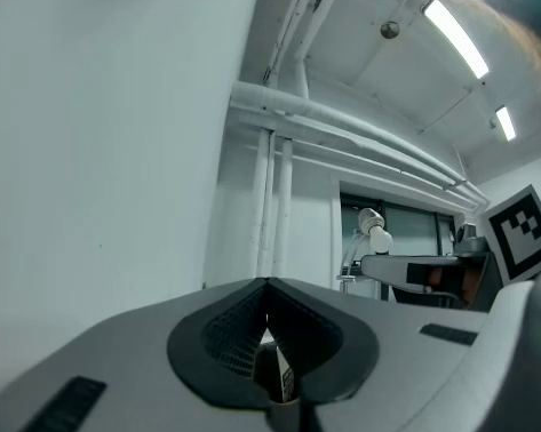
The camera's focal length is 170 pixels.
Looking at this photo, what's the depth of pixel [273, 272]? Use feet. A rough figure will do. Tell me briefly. It's about 4 ft away.
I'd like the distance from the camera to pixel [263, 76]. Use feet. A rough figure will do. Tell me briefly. The camera is 5 ft from pixel [263, 76].
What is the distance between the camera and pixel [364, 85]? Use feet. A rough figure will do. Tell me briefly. That's 6 ft.
